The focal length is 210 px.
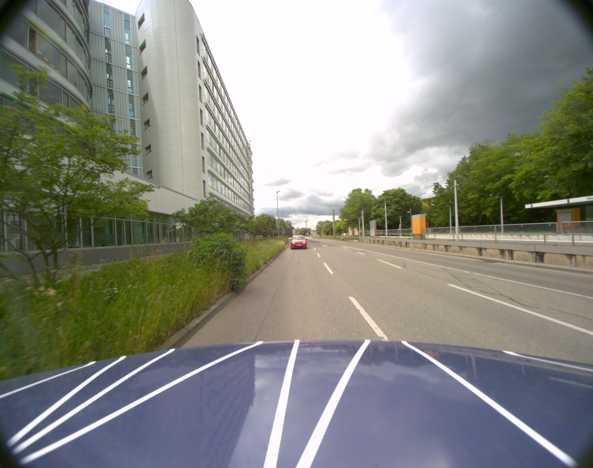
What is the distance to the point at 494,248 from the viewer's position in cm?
1037

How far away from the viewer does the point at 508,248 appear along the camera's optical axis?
9675 millimetres

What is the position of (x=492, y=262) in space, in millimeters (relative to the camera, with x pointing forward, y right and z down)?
(9935, 9283, 1257)

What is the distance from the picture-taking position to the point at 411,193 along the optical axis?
206 ft

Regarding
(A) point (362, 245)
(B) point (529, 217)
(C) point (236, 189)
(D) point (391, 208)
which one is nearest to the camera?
(A) point (362, 245)

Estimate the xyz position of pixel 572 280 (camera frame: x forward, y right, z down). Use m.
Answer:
(6.53, 8.62, 1.39)

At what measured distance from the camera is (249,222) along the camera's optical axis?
68.4 ft

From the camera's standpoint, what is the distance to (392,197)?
62.1 meters

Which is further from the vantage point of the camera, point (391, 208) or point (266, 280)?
point (391, 208)

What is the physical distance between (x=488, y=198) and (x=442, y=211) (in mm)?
7665

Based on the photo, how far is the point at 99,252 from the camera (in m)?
12.3

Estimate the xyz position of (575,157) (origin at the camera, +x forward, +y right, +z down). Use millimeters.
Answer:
(15335, 20483, -5809)

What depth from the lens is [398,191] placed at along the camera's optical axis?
6179cm

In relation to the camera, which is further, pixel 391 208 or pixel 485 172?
pixel 391 208

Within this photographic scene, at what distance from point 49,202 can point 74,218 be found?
1.01 meters

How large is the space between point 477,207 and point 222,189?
42973 millimetres

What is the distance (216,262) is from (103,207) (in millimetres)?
2422

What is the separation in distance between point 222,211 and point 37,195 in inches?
347

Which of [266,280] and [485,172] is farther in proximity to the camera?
[485,172]

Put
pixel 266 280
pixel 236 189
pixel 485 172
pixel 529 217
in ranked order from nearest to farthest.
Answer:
pixel 266 280
pixel 529 217
pixel 485 172
pixel 236 189

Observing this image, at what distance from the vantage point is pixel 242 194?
53.5 m

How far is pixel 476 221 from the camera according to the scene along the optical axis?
39.7 m

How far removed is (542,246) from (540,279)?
3.33 metres
